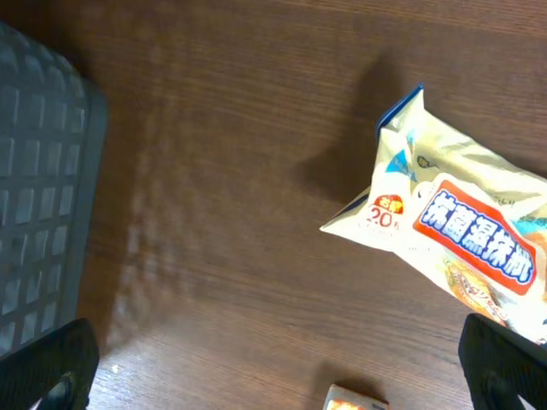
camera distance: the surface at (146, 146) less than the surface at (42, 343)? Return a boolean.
False
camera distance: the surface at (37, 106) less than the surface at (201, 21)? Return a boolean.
True
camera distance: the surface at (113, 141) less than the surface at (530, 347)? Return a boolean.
False
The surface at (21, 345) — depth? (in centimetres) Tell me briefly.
Looks like 30.8 centimetres.
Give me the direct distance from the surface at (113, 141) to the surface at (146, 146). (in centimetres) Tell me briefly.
About 3.7 centimetres.
